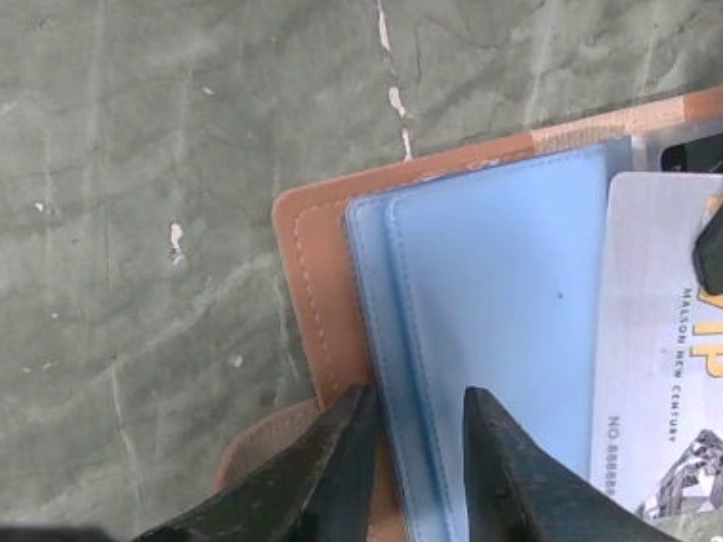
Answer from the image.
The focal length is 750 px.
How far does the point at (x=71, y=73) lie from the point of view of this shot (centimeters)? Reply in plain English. The range from the camera to the point at (x=71, y=73) is 13.2 centimeters.
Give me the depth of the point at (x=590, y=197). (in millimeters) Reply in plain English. The distance between the lens and the point at (x=590, y=197) is 161 millimeters.
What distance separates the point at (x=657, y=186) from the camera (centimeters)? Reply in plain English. The point at (x=657, y=186) appears at a camera distance of 15.8 centimeters.
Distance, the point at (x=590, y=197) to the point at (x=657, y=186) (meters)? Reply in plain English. The Euclidean distance from the point at (x=590, y=197) to the point at (x=657, y=186) measures 0.014 meters.
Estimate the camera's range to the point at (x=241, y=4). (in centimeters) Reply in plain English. The point at (x=241, y=4) is at a depth of 14.0 centimeters.
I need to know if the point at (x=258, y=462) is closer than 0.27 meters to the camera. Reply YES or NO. YES.
